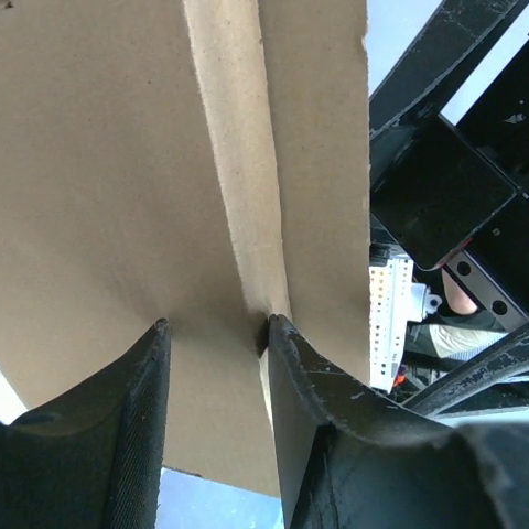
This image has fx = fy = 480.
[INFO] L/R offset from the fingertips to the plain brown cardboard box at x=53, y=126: Left 1.6 inches
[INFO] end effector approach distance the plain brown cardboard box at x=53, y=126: 0.8 inches
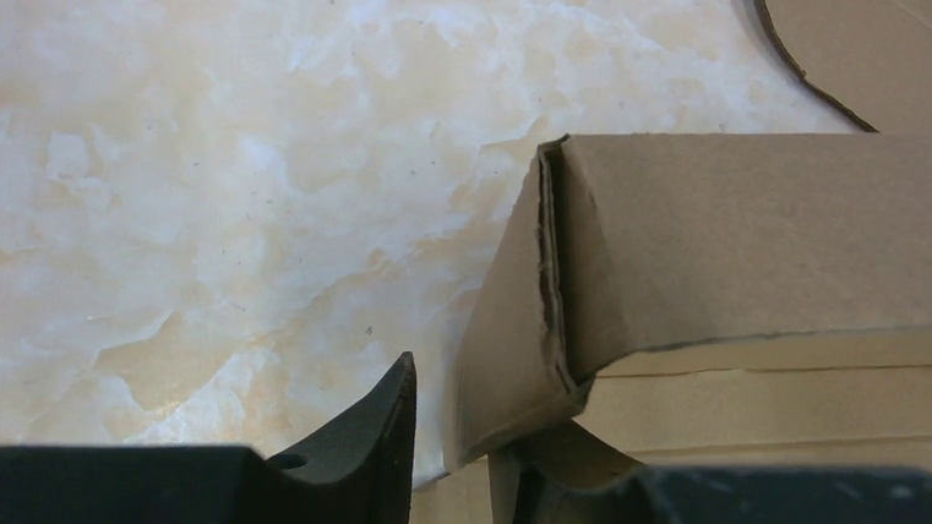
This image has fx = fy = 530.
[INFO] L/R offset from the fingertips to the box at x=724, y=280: Right 1.5 inches
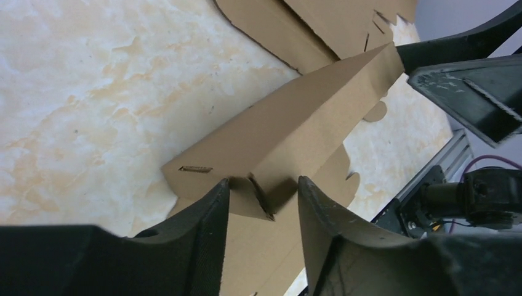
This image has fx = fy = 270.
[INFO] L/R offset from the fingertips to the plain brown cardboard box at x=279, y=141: Right 0.3 inches
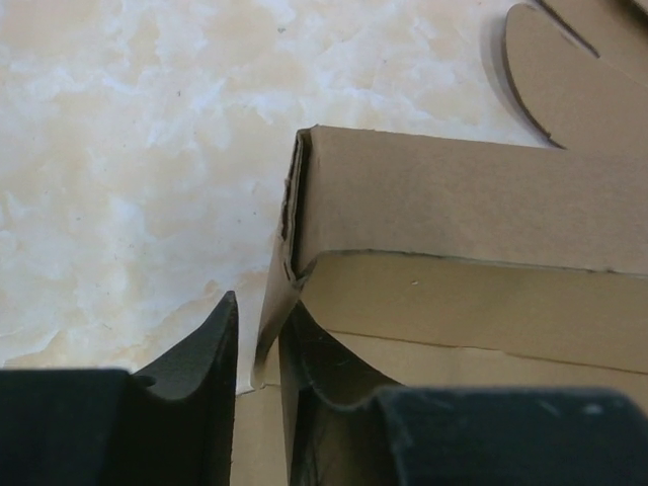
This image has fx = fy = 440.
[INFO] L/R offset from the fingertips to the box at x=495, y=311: Right 3.9 inches
